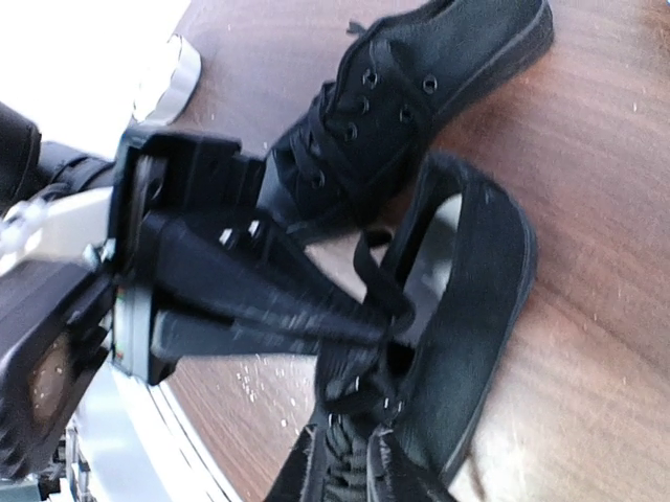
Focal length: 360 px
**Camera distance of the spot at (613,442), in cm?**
Roughly 12.0 centimetres.

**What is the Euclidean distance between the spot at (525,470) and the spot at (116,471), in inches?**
About 25.0 inches, straight-line.

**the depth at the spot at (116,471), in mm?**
The camera is 448 millimetres from the spot at (116,471).

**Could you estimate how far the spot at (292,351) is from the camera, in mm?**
I'd say 113 millimetres.

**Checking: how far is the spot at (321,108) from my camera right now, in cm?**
Approximately 19.8 centimetres.

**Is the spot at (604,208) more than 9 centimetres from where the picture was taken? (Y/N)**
Y

